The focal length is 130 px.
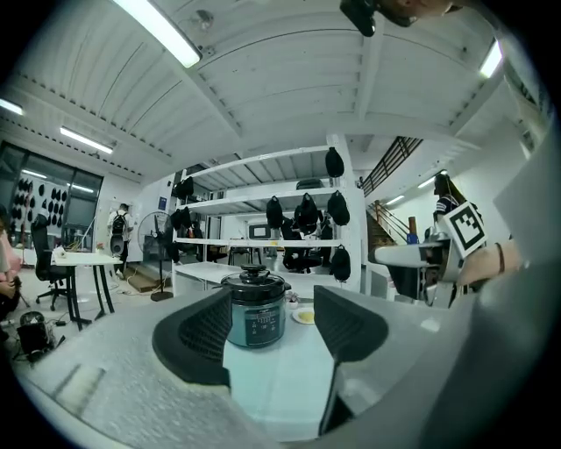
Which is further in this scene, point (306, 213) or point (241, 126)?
point (241, 126)

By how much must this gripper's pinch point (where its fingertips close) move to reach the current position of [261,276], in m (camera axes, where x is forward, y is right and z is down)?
(0.361, -0.063, 0.147)

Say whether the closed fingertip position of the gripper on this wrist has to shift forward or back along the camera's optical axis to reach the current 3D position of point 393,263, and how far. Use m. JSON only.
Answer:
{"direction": "forward", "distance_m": 0.034}

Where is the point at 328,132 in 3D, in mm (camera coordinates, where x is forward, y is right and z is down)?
(1611, 740, -1288)

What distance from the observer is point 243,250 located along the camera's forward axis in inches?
150.74

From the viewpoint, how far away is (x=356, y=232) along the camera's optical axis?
4.346 feet

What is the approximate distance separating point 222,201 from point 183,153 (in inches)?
93.26

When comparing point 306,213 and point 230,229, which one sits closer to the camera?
point 306,213

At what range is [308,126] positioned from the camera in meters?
1.76

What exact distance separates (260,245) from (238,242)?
8.81 inches

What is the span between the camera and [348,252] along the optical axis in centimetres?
91.0

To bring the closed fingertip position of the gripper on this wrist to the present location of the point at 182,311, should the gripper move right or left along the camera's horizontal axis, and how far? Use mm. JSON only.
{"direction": "left", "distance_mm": 50}

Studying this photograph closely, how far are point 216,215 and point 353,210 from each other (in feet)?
6.56

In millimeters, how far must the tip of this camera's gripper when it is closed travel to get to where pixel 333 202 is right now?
948

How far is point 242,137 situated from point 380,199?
5714 millimetres

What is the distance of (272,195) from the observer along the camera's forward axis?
3.777 feet

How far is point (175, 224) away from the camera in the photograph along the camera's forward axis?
1444 millimetres

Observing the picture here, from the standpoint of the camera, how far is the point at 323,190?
1.04m

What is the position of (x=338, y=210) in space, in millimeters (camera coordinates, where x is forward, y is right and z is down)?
(912, 455, -94)

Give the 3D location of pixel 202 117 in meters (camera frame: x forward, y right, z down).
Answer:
(1.616, -1.187, -1.694)

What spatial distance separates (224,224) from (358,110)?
6635 millimetres

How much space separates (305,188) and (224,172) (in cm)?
100.9

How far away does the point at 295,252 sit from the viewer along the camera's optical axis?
6.888 ft

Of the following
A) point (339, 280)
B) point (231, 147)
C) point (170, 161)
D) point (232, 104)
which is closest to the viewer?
point (339, 280)

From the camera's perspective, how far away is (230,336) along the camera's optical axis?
340 millimetres

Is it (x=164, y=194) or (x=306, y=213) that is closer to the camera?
(x=306, y=213)

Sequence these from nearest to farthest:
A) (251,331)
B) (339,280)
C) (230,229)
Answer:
1. (251,331)
2. (339,280)
3. (230,229)
